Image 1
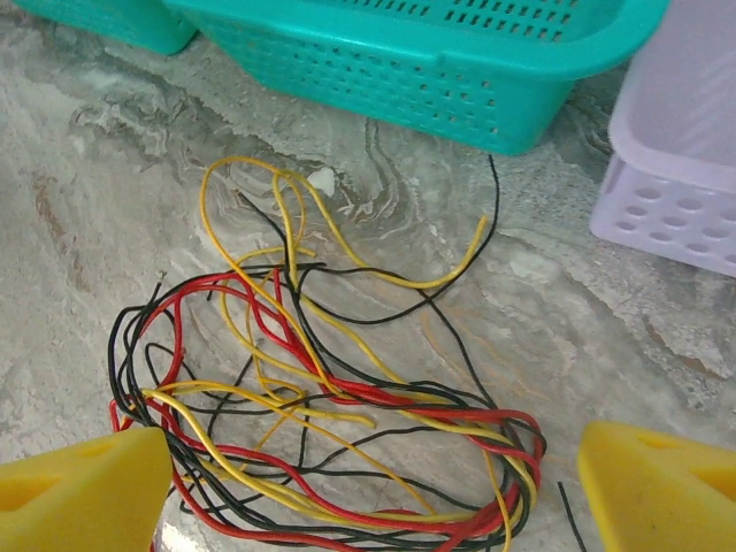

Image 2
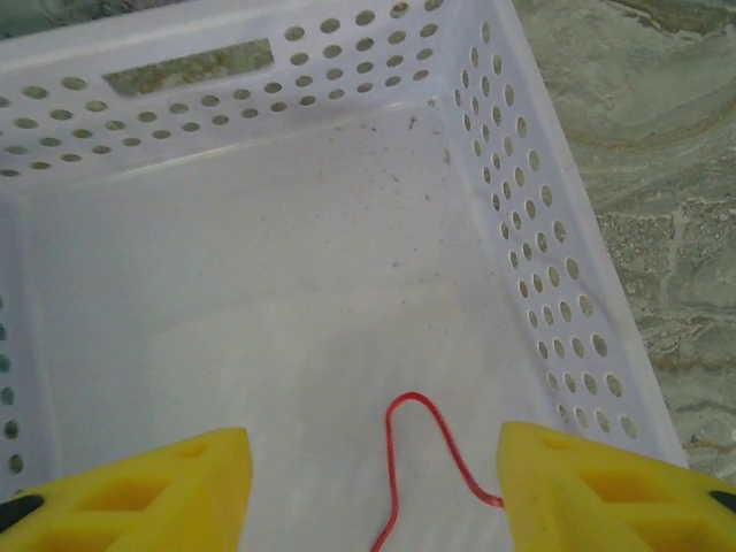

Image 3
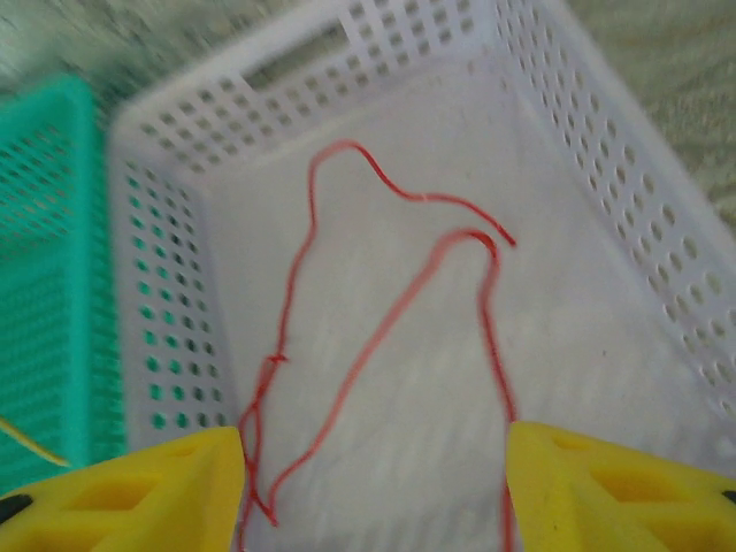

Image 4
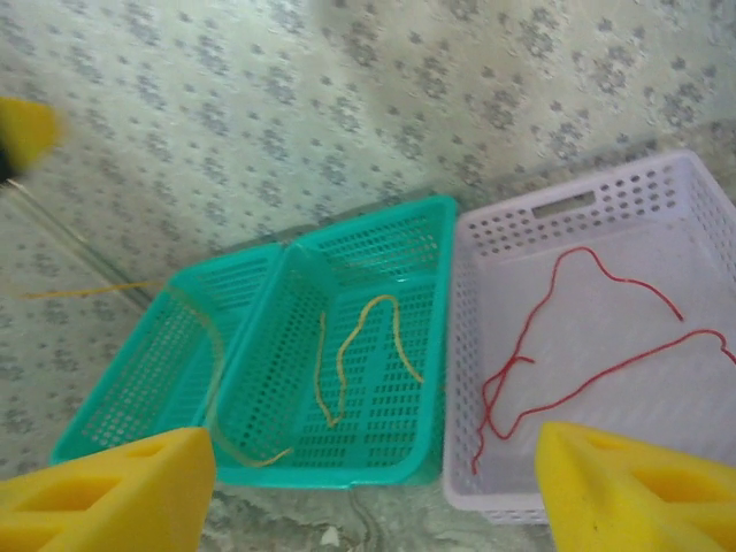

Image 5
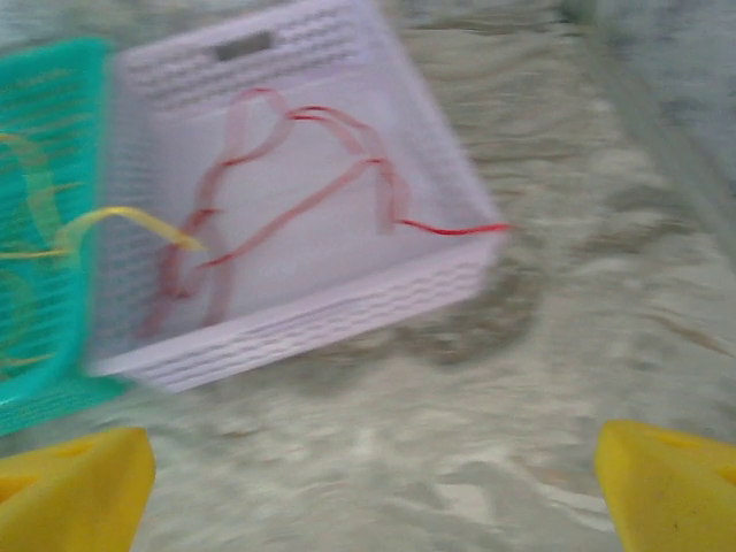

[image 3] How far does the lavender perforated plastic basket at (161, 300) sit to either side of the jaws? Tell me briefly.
About 11.9 cm to the left.

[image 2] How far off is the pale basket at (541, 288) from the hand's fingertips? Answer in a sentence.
Distance is 14.1 cm.

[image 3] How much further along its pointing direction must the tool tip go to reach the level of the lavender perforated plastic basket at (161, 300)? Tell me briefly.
15.5 cm or so.

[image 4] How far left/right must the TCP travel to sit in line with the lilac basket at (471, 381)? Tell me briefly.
Estimate: 9.9 cm to the right.

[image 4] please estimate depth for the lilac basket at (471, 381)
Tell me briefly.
Roughly 43.4 cm from the viewpoint.

